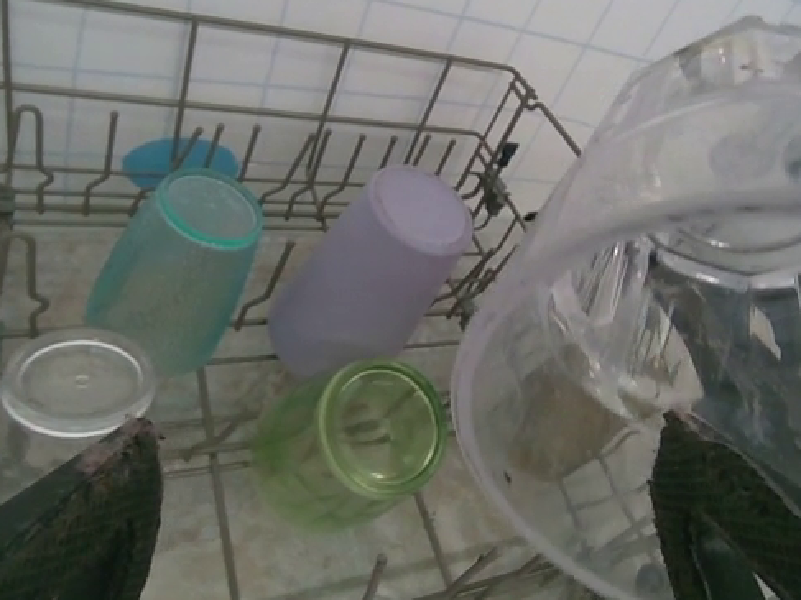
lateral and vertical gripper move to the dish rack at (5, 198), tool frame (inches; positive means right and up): [-10.5, -4.1]
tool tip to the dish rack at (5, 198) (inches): 16.9
